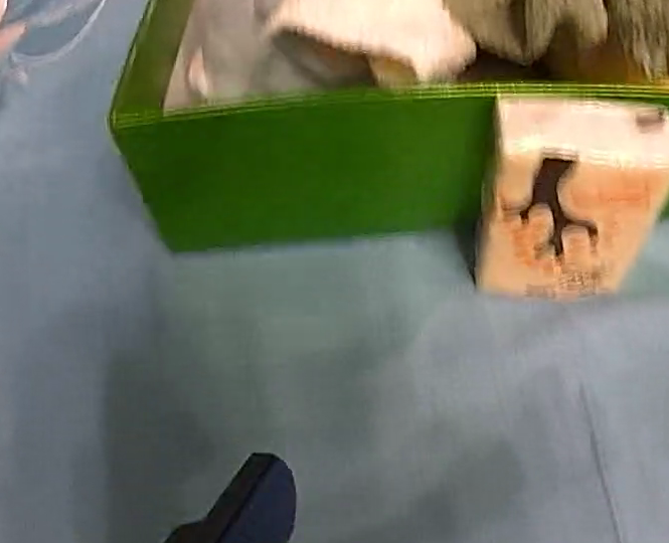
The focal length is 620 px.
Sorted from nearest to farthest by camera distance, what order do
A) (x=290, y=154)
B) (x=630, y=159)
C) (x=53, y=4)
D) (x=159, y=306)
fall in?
(x=630, y=159) → (x=290, y=154) → (x=159, y=306) → (x=53, y=4)

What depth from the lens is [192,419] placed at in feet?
0.645

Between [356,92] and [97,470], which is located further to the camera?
[97,470]

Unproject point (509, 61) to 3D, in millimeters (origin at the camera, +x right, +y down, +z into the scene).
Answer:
(51, -65, 176)

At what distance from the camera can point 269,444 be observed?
0.190 metres

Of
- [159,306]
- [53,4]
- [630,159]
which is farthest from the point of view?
[53,4]

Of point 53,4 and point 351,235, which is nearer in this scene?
point 351,235

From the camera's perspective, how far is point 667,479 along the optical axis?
6.68 inches

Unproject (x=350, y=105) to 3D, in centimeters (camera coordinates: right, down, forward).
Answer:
(0.3, -4.6, 16.7)

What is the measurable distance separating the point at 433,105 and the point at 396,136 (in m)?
0.016

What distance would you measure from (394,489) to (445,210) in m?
0.095

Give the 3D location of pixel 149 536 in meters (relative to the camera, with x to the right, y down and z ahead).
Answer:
(-0.063, 0.080, 0.177)

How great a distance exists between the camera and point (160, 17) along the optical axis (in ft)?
0.691

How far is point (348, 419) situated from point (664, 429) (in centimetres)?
10.5

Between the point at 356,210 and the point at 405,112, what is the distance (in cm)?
4.9

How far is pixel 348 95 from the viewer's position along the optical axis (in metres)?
0.165

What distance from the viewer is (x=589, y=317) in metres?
0.202

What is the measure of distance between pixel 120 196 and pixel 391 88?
132 millimetres

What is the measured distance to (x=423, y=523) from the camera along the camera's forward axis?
0.173 metres

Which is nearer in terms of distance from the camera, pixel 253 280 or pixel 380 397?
pixel 380 397

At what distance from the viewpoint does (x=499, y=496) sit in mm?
175

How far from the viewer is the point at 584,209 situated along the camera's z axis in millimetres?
165

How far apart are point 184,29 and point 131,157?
8.7 cm
